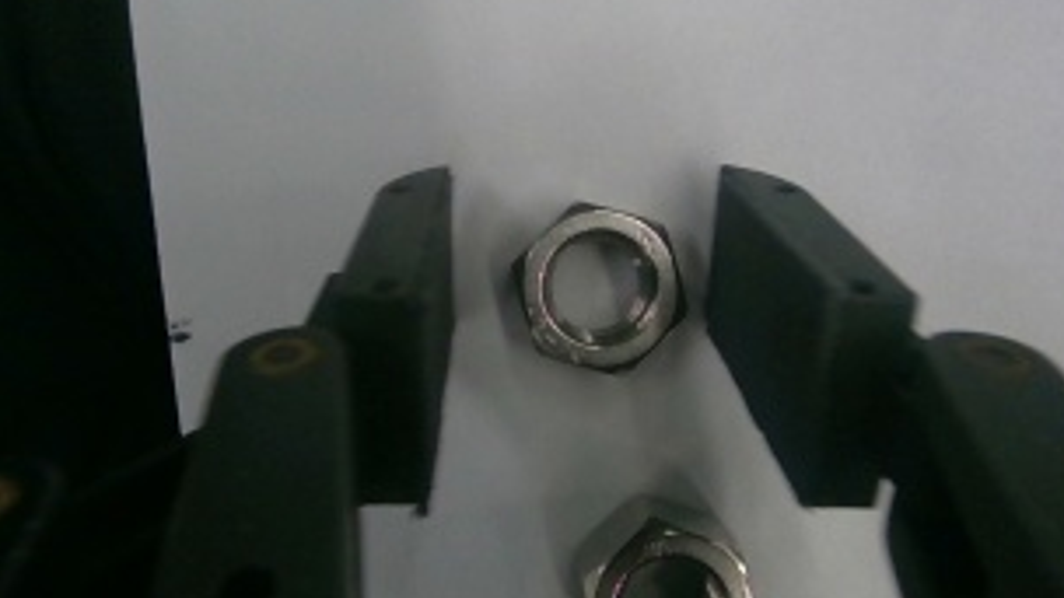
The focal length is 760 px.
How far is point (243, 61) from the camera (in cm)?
11.5
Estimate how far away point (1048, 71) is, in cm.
11.2
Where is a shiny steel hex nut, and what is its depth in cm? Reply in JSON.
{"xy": [610, 347], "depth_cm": 9.8}
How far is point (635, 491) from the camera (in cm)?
10.9
